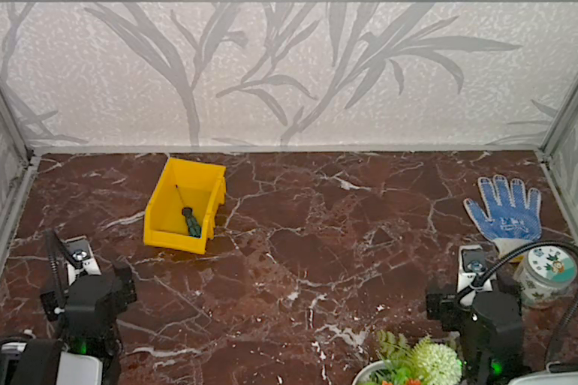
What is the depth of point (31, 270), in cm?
104.6
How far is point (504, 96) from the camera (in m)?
1.181
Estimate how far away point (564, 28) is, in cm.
105.1
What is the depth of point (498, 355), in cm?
71.4
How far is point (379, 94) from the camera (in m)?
1.178
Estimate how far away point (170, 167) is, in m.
1.109
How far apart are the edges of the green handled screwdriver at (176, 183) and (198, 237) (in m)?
0.152
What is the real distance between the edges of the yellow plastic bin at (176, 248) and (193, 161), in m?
0.184
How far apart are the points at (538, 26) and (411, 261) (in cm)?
50.9
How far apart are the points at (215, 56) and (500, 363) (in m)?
0.744
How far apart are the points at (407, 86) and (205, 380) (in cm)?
71.3
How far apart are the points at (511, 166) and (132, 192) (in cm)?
82.6
